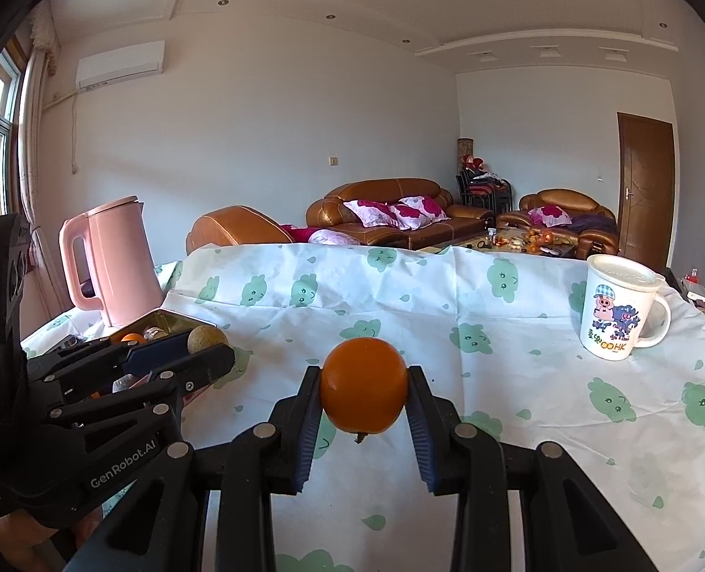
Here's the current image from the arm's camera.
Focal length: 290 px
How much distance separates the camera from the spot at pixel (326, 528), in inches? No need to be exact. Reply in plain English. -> The z-distance from the camera to the spot at pixel (326, 528) is 5 inches.
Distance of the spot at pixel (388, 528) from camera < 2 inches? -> no
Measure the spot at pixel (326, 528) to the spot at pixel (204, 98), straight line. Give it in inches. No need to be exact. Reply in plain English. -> The straight-line distance between the spot at pixel (326, 528) and the spot at pixel (204, 98) is 112 inches.
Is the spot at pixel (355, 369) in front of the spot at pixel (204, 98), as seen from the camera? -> yes
